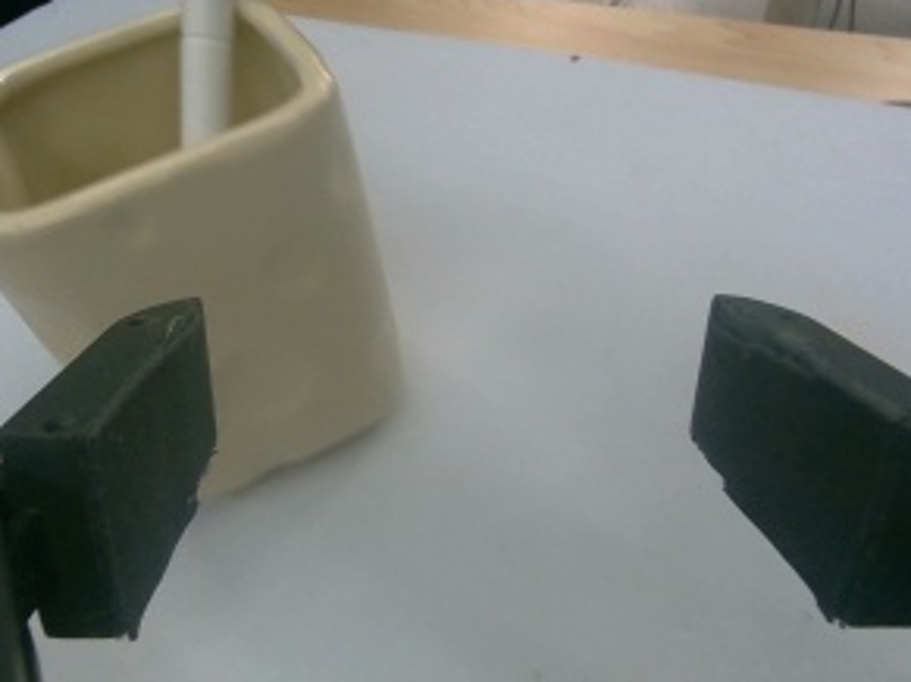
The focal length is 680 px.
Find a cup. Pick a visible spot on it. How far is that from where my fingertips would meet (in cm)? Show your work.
Where the fingertips would meet: pixel (459, 383), depth ≈ 11.2 cm
Cup: pixel (111, 223), depth ≈ 12.8 cm
Ahead = object depth - fingertip depth = 12.8 - 11.2 = 1.6 cm
Right of the fingertips ≈ -6.5 cm
Down from the fingertips ≈ -2.9 cm
Distance = √(ahead² + right² + down²) = √(1.6² + (-6.5)² + (-2.9)²) = 7.3 cm
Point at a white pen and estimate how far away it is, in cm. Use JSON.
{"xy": [198, 7], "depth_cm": 16.4}
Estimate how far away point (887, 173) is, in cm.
25.7
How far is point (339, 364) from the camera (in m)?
0.181
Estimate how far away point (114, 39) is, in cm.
17.5
